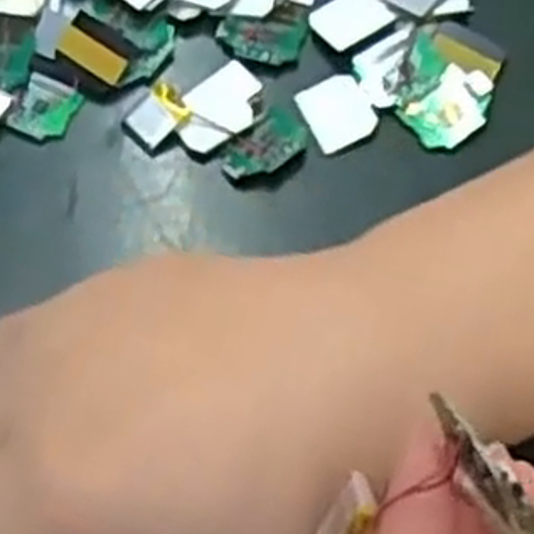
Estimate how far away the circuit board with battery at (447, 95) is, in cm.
35.3
